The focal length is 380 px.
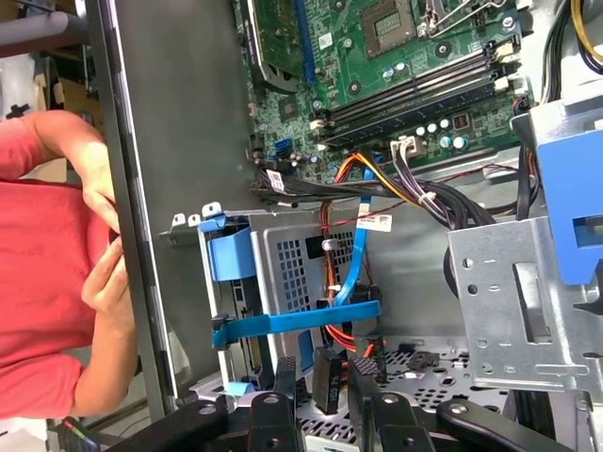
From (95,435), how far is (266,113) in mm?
997

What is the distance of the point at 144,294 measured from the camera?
254mm

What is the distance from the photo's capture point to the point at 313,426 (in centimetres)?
19.7

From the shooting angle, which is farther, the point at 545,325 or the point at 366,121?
the point at 366,121

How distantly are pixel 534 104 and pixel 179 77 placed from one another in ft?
0.884

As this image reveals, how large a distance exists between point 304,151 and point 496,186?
168 mm

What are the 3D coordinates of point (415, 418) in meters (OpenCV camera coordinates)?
(0.032, 0.051, 0.101)

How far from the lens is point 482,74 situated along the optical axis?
253 mm

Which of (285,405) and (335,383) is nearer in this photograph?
(285,405)

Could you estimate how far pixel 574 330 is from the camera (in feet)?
0.407

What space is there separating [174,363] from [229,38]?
0.321m

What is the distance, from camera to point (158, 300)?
25.6 centimetres

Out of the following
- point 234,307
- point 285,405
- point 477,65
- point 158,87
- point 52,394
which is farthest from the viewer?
point 52,394

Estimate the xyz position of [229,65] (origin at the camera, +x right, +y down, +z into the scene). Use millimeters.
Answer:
(-71, -169, 381)

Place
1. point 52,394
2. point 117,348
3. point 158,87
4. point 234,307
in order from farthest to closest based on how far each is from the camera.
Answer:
point 52,394, point 117,348, point 158,87, point 234,307

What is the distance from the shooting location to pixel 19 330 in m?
0.641

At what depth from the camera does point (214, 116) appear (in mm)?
346

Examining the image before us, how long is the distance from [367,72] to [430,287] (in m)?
0.188

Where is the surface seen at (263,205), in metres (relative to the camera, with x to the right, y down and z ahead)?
(-0.037, -0.025, 0.384)

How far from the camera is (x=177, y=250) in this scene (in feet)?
0.926

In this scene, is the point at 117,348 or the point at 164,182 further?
the point at 117,348

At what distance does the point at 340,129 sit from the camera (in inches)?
12.91

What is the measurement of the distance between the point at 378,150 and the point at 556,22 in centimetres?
13.5
